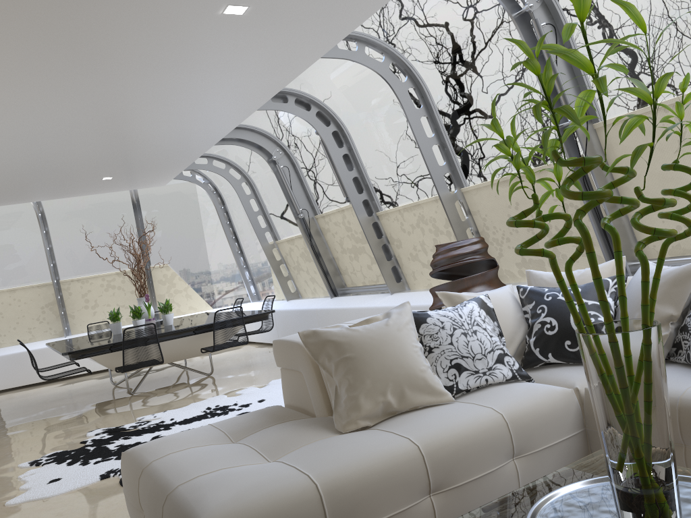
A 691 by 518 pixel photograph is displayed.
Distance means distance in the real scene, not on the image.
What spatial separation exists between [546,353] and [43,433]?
5266mm

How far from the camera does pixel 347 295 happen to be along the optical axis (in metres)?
8.47

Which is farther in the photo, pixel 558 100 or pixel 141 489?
pixel 558 100

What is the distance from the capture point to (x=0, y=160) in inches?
252

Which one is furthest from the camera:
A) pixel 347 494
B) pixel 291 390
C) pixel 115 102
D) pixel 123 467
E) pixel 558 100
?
pixel 115 102

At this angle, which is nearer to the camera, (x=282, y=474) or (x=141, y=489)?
(x=282, y=474)

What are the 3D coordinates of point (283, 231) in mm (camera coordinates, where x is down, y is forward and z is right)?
(-452, 9656, -1007)

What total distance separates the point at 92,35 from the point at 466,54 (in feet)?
9.91

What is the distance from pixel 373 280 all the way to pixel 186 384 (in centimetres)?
276

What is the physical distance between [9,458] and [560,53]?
5583 mm

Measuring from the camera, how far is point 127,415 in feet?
20.6

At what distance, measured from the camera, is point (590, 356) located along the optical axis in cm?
150

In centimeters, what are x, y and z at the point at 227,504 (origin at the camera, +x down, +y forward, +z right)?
(83, 202, -40)

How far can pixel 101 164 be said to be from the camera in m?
7.37

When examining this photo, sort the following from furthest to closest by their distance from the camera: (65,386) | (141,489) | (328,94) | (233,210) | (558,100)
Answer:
(233,210) > (65,386) > (328,94) > (558,100) > (141,489)

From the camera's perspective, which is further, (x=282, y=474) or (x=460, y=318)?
(x=460, y=318)

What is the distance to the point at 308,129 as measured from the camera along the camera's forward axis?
7613 mm

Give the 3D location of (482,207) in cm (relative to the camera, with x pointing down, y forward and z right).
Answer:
(-50, 578, 132)

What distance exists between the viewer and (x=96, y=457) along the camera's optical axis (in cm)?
476

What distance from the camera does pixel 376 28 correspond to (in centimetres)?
534

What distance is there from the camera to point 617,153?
4.43 meters

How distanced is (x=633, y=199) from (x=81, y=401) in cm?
770

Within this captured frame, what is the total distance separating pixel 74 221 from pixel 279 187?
3.97 meters
